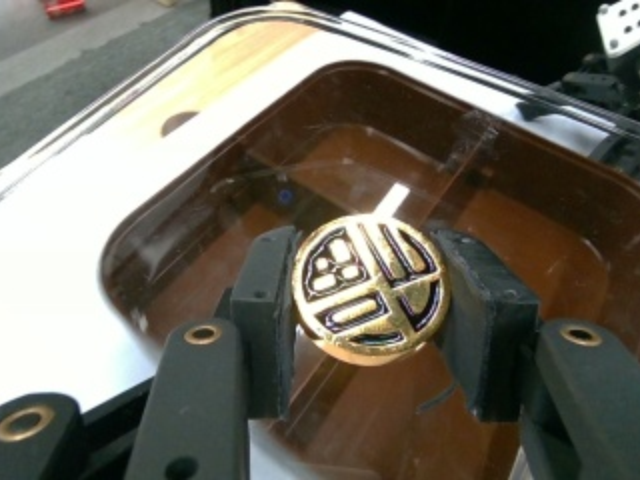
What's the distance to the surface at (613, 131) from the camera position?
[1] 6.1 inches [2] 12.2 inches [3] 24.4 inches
2
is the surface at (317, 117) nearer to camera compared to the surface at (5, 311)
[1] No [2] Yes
1
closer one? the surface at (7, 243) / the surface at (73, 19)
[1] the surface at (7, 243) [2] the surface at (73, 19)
1
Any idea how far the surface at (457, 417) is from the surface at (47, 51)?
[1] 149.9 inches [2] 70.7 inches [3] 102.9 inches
2
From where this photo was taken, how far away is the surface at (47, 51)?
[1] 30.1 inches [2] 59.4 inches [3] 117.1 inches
2
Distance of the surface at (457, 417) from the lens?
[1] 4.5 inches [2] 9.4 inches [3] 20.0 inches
2
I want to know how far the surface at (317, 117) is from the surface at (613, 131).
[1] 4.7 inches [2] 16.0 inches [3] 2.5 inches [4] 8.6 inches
4
